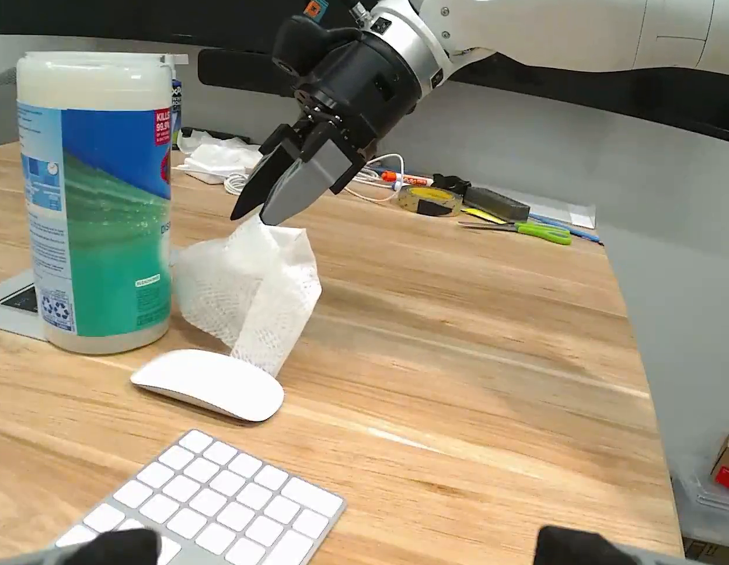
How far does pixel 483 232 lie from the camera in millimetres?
930

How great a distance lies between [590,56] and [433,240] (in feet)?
1.448

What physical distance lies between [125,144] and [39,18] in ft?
3.860

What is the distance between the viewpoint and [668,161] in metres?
1.199

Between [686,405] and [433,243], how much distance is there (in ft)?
3.102

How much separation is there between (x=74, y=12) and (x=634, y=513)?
56.49 inches

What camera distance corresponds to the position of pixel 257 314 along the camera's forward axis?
1.374 ft

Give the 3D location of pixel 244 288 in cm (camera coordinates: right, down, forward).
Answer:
(-8.9, 0.1, 42.6)

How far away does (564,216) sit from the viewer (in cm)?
112.2

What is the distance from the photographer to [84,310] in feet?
1.363

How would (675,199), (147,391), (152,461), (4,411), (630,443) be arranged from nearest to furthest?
1. (152,461)
2. (4,411)
3. (147,391)
4. (630,443)
5. (675,199)

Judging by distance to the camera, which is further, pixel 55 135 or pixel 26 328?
pixel 26 328

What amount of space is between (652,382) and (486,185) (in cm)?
63.5

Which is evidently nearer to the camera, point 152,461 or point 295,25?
point 152,461

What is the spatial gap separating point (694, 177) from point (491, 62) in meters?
0.507

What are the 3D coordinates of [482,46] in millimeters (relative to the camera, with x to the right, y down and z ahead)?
(91, -184, 456)

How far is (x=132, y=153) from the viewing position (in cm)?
39.1

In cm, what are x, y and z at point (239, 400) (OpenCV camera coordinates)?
(-8.6, 7.8, 38.3)

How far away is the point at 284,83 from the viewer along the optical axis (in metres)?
1.188

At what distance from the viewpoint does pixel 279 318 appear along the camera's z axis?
41.6 cm

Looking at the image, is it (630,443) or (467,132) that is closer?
(630,443)

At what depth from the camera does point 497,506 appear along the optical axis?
1.113ft

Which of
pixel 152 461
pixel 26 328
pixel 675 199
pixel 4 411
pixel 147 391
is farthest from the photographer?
pixel 675 199
